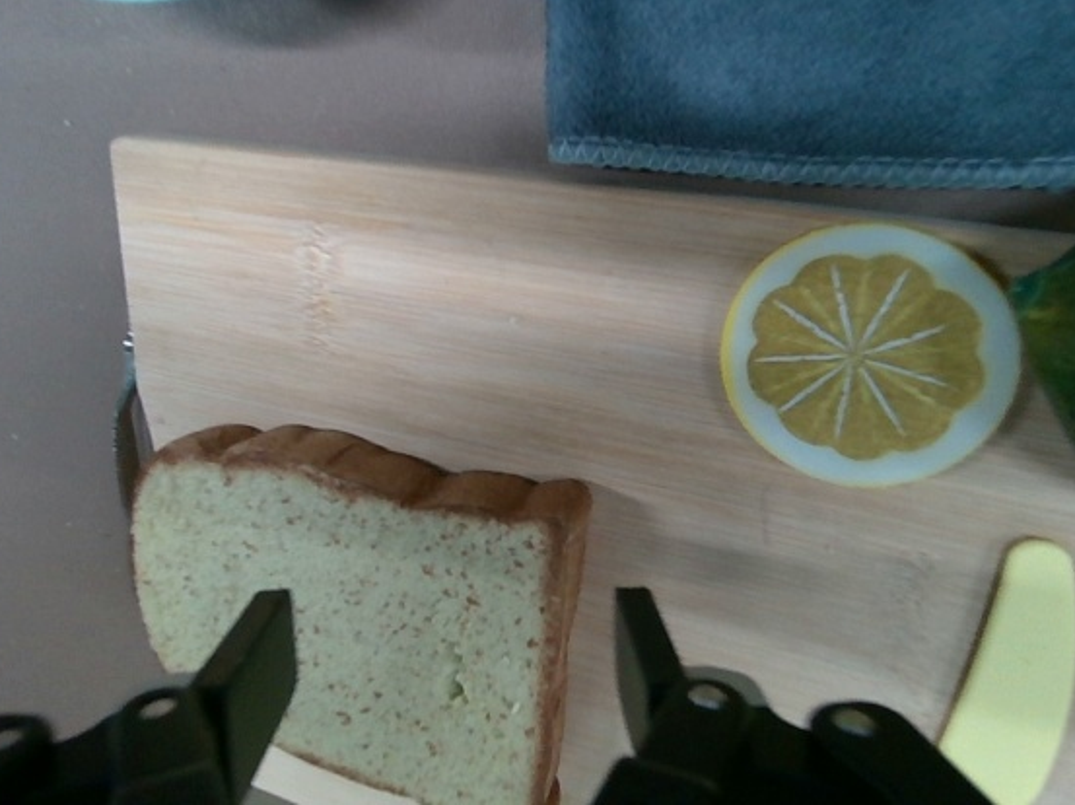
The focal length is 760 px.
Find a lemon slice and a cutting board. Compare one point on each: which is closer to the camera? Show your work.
Lemon slice: at (873, 347), depth ≈ 15.9 cm
Cutting board: at (463, 317), depth ≈ 19.4 cm
Compare the depths: 15.9 < 19.4
Closer: lemon slice
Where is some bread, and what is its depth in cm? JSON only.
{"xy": [432, 580], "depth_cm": 20.3}
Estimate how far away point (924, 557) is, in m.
0.17
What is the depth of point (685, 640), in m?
0.20
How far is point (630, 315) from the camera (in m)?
0.18
